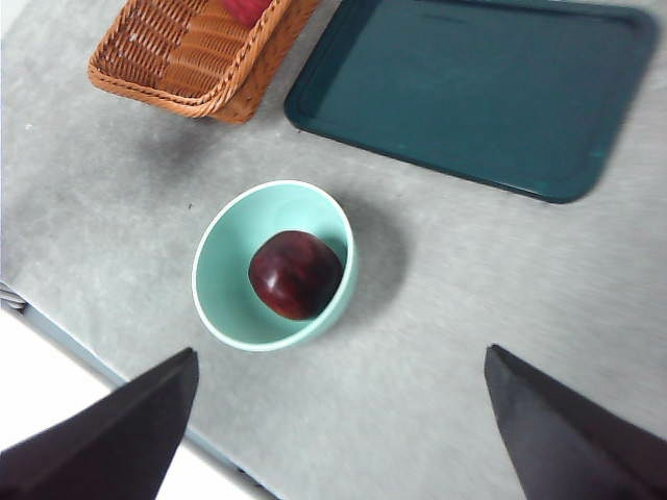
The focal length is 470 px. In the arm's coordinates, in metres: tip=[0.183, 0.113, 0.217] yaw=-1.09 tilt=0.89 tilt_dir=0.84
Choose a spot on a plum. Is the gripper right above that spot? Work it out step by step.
Plum: pixel (296, 274)
Where the gripper would land: (466, 427)
Offset right in the picture ≈ -0.089 m
Offset up in the picture ≈ 0.089 m
Picture right, in the arm's axes = (cos(yaw), sin(yaw)) = (cos(-1.09), sin(-1.09)) = (0.462, -0.887)
Picture up, in the arm's axes = (-sin(yaw), cos(yaw)) = (0.887, 0.462)
Move = offset right * picture right + offset up * picture up = -0.089 * (0.462, -0.887) + 0.089 * (0.887, 0.462) = (0.038, 0.120) m
Target = tip + move = (0.183, 0.113) + (0.038, 0.120) = (0.221, 0.233) m
Length of the move = sqrt(0.038^2 + 0.120^2) = 0.126 m
Lined up (within 0.02 m)? 0.126 >= 0.02, so no
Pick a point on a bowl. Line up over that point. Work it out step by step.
Bowl: pixel (223, 271)
Where the gripper would land: (466, 427)
Offset right in the picture ≈ -0.157 m
Offset up in the picture ≈ 0.107 m
Picture right, in the arm's axes = (cos(yaw), sin(yaw)) = (cos(-1.09), sin(-1.09)) = (0.462, -0.887)
Picture up, in the arm's axes = (-sin(yaw), cos(yaw)) = (0.887, 0.462)
Move = offset right * picture right + offset up * picture up = -0.157 * (0.462, -0.887) + 0.107 * (0.887, 0.462) = (0.022, 0.189) m
Target = tip + move = (0.183, 0.113) + (0.022, 0.189) = (0.205, 0.302) m
Length of the move = sqrt(0.022^2 + 0.189^2) = 0.190 m
Lined up before moving (within 0.02 m)? 0.190 >= 0.02, so no
